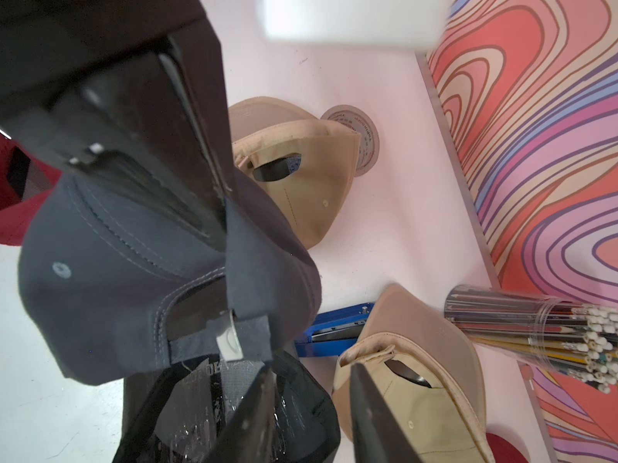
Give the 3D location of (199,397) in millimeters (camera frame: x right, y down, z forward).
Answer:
(-133, 190, 321)

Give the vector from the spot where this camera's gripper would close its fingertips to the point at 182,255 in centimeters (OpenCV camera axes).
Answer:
(-6.9, -3.9, 4.1)

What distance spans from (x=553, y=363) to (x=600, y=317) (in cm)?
6.6

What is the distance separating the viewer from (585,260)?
0.358m

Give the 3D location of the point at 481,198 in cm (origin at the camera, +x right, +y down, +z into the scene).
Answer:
(32.0, -5.6, 47.1)

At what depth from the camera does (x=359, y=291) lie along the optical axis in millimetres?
400

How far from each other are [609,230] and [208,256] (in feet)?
1.576

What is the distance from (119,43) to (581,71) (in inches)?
18.45

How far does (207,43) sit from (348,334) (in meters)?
0.355

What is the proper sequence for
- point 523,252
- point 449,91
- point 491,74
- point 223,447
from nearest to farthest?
point 223,447 → point 491,74 → point 523,252 → point 449,91

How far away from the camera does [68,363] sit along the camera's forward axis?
170mm

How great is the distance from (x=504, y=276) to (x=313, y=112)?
44.3cm

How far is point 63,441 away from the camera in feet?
0.990

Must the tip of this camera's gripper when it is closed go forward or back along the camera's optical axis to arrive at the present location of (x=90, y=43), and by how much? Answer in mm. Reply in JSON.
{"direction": "back", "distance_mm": 38}

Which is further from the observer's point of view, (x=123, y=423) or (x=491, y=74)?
(x=491, y=74)

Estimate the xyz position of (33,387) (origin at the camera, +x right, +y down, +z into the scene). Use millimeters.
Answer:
(-310, 164, 299)

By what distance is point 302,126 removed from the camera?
323mm

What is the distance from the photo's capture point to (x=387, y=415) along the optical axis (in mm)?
69

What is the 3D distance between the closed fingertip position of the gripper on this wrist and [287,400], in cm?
27.4

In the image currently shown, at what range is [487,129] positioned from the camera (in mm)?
427

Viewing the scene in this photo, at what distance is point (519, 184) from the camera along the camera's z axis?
406mm

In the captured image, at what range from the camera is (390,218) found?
1.392 ft

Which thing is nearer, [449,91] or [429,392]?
[429,392]

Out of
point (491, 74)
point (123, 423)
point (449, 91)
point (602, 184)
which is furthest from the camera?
point (449, 91)

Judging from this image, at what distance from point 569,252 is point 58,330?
573 mm

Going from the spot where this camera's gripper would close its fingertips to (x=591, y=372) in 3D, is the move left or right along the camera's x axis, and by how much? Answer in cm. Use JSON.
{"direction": "right", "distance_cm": 28.0}

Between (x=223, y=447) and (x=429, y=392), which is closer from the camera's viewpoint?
(x=223, y=447)
